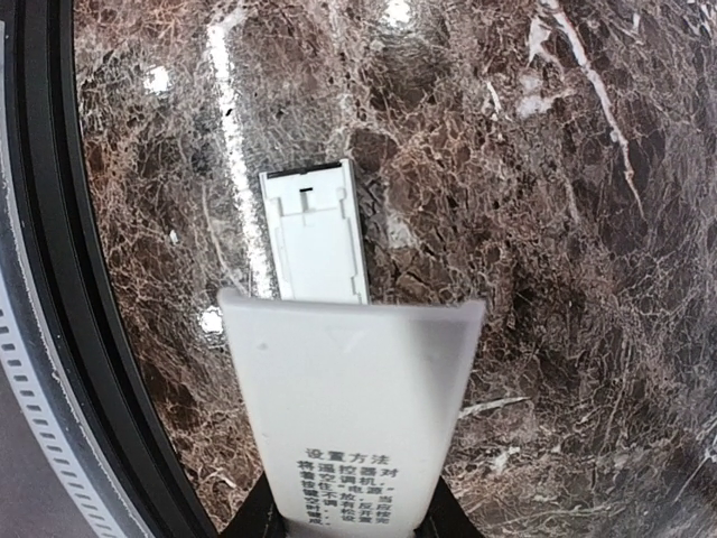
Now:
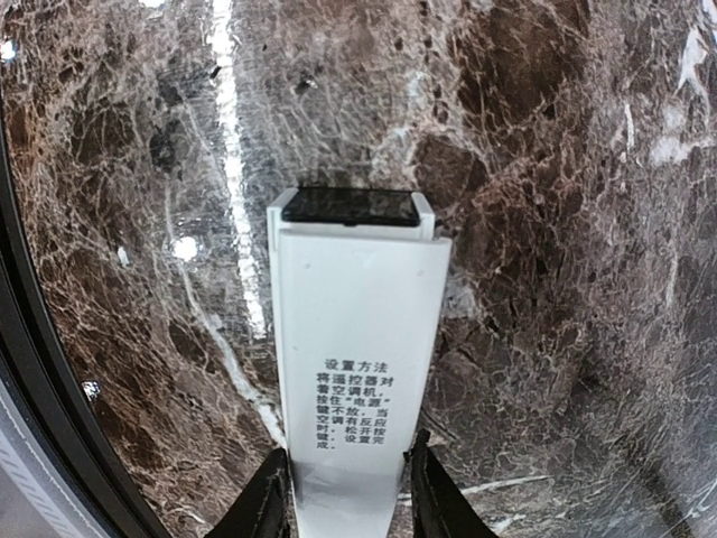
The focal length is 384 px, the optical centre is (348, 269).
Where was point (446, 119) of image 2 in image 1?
[365, 118]
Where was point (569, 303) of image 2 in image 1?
[483, 227]
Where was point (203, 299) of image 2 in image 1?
[229, 258]
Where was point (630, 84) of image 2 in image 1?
[488, 69]
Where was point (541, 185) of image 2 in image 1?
[436, 146]
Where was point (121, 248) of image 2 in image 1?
[172, 231]
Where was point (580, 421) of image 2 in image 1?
[534, 335]
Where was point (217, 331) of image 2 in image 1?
[239, 281]
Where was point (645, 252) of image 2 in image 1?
[537, 181]
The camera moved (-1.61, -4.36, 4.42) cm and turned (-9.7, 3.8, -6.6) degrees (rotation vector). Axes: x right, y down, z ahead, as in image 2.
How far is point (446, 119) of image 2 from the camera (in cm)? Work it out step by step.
Same point in image 1: (365, 118)
Lens distortion: too large to triangulate
Depth by eye ≈ 7.8 cm
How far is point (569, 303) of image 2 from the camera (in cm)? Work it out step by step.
Same point in image 1: (483, 227)
Lens distortion: too large to triangulate
Depth by eye ≈ 9.4 cm
